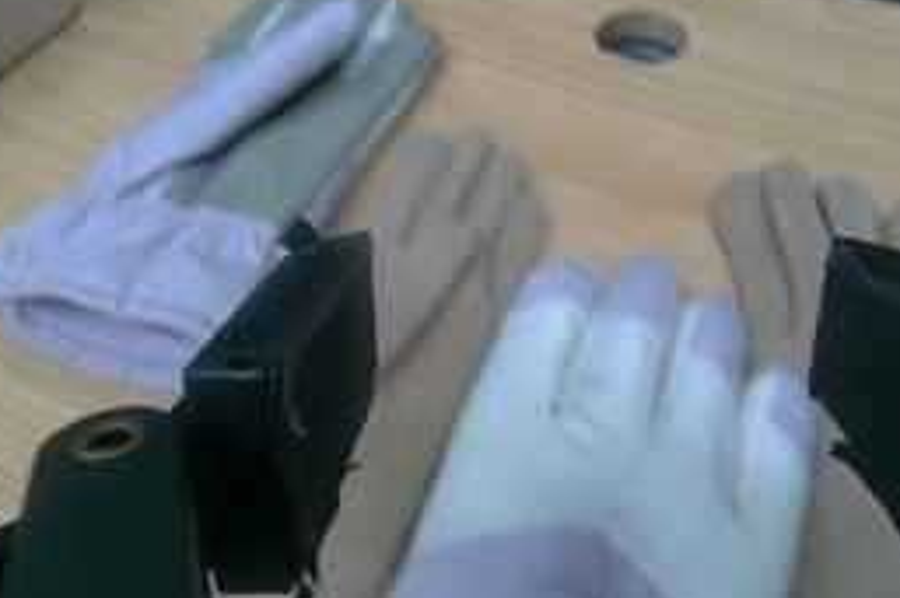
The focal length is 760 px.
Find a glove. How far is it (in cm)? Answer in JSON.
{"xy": [600, 561], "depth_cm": 20.3}
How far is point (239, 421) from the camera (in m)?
0.070
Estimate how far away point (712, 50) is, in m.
0.397
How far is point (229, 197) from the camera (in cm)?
30.3
